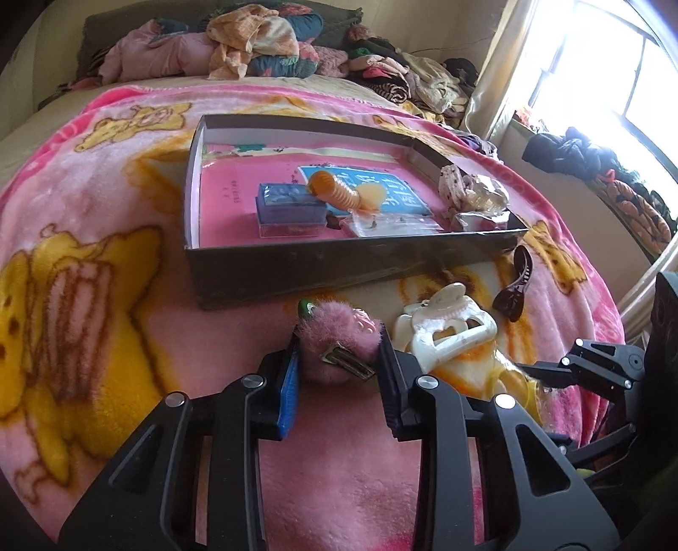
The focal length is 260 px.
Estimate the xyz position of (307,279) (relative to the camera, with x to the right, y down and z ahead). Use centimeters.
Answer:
(-1.5, 0.5, 12.9)

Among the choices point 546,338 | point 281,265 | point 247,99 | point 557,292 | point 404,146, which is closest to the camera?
point 281,265

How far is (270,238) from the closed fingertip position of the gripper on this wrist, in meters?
0.077

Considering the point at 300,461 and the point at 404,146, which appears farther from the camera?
the point at 404,146

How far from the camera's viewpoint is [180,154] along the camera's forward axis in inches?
8.51

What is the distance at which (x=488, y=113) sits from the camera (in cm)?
137.7

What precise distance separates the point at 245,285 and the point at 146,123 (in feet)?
1.217

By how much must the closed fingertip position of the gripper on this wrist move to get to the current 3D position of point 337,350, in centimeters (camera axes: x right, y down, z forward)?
(0.0, -0.4, -3.3)

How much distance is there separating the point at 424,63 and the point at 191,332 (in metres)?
2.116

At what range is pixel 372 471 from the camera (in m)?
0.088

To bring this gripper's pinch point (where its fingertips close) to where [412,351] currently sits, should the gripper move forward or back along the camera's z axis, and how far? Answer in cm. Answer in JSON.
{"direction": "back", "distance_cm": 2.1}

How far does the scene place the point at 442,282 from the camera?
180mm

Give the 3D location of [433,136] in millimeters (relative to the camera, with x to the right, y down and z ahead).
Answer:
(250, -348, 588)

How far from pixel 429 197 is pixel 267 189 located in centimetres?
19.7

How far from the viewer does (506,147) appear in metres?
1.467

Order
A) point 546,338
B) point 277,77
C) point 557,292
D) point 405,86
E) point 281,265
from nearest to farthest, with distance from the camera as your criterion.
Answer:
1. point 281,265
2. point 546,338
3. point 557,292
4. point 277,77
5. point 405,86

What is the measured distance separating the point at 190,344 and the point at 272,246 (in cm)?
5.9

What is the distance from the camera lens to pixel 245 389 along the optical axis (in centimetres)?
7.3

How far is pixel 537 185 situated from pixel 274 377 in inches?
73.94

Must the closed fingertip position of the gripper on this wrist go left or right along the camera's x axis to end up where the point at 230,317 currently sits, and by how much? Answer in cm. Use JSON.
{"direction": "left", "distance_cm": 5.3}

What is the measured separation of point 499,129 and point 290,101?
1724 millimetres

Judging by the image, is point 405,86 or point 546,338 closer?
point 546,338

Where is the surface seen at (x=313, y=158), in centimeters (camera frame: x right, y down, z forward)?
(-2.8, -12.3, 27.0)

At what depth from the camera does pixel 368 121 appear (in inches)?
19.64

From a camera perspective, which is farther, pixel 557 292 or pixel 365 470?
pixel 557 292

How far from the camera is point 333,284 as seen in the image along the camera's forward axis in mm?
142

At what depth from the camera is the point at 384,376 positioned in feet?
0.282
